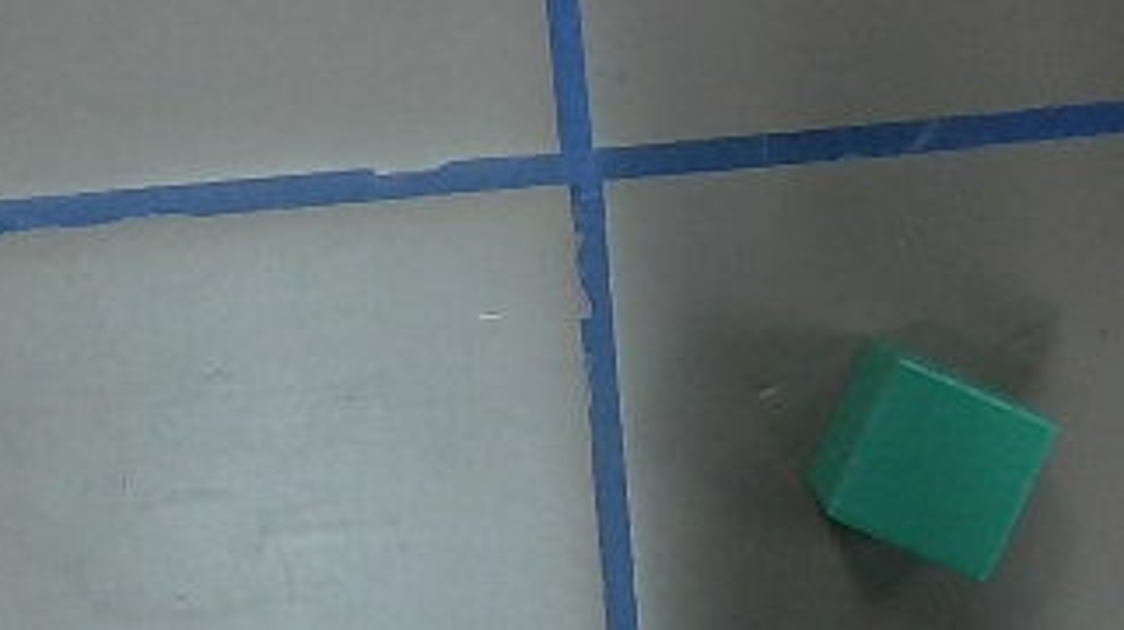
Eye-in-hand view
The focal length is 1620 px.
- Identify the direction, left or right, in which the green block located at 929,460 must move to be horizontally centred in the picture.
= left
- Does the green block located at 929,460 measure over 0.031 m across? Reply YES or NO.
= YES
